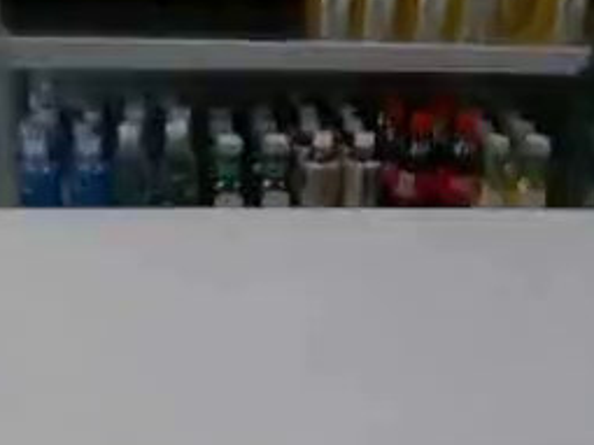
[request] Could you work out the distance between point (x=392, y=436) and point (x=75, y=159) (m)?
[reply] 0.93 metres
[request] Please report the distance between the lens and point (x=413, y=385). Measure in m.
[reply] 0.33 metres
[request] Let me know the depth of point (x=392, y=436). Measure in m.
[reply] 0.30 metres
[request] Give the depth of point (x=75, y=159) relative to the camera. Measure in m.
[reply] 1.14 metres
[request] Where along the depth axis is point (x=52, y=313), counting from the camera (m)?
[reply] 0.36 metres
